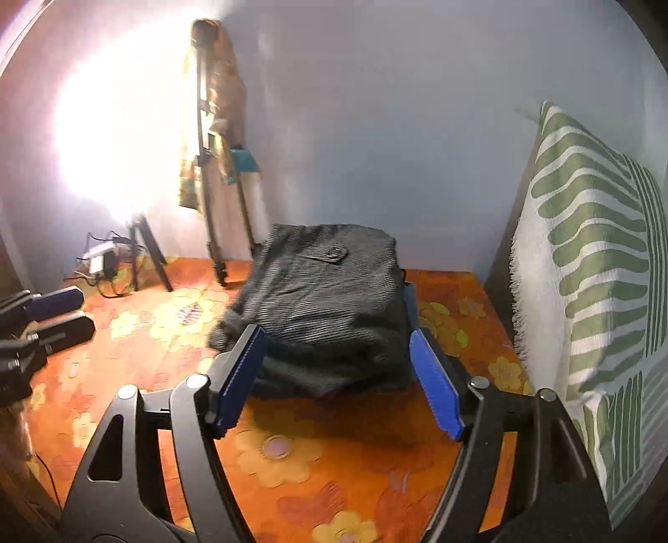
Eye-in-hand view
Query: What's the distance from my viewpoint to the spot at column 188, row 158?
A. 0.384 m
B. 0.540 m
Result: A
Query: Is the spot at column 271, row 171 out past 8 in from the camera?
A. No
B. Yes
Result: B
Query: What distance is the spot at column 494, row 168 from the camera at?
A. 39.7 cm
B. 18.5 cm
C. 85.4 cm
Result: A
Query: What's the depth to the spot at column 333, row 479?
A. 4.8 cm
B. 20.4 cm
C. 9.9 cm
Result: B
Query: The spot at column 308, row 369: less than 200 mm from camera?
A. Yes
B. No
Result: B
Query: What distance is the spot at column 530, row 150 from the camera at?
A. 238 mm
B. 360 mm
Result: B
